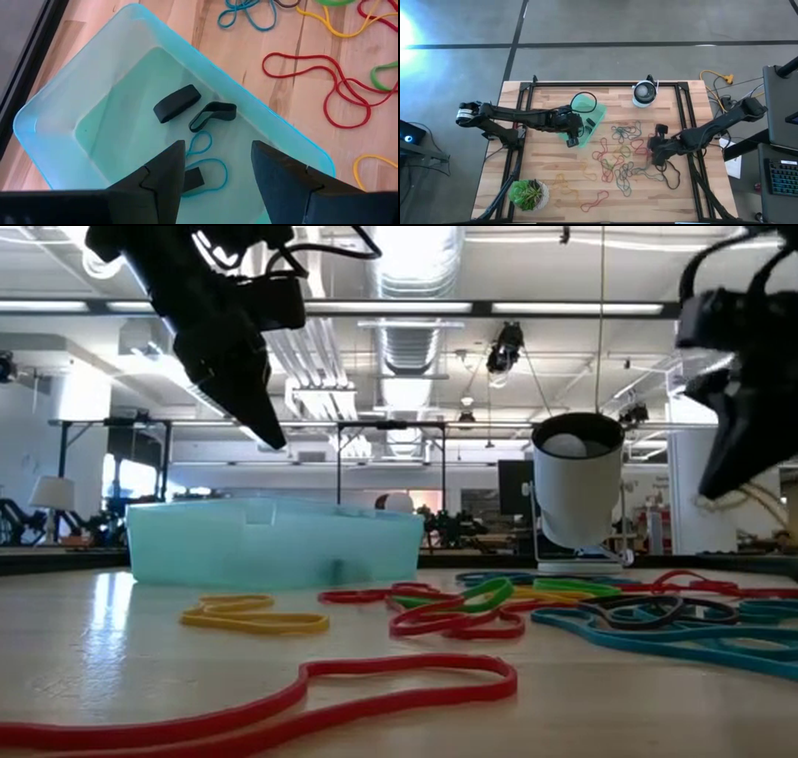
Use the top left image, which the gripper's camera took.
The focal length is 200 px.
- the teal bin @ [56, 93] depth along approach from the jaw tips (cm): 11.9
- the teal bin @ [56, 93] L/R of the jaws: left
